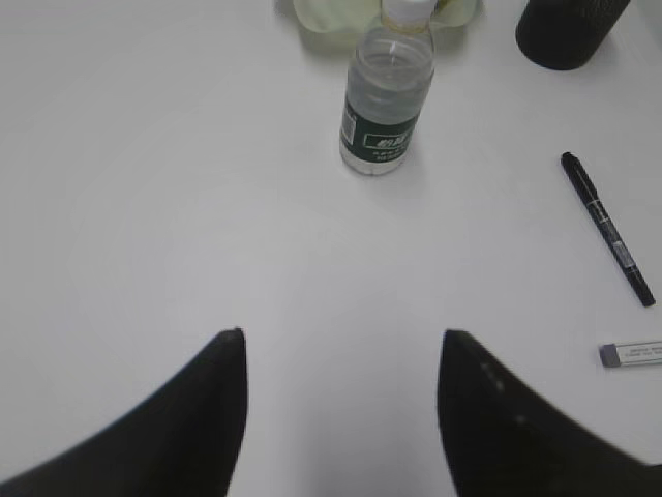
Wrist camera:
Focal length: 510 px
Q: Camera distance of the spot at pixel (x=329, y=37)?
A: 0.481 metres
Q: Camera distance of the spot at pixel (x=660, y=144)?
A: 0.461 metres
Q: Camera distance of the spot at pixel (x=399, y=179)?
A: 0.435 metres
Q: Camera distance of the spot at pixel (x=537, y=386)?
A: 0.369 metres
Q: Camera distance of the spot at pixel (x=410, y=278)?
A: 0.398 metres
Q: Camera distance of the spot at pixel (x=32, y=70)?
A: 0.464 metres
